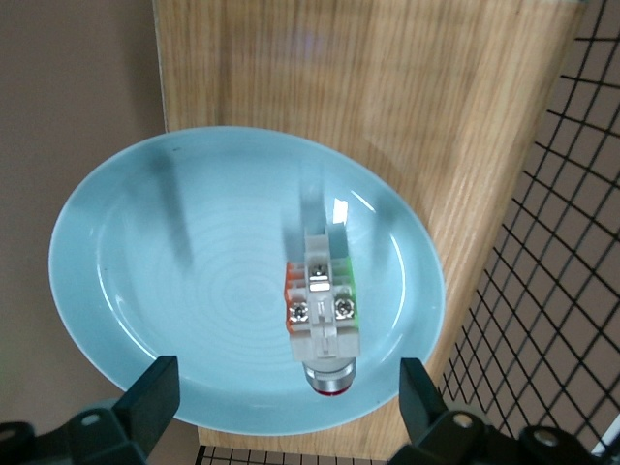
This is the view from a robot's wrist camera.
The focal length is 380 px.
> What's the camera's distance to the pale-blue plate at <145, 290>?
197 mm.
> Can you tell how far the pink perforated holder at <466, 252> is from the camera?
Not in view.
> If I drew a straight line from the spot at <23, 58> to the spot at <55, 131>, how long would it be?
55 mm.
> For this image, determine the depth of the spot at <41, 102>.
303 mm.
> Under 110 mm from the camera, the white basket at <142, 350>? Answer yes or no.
No white basket in this image.
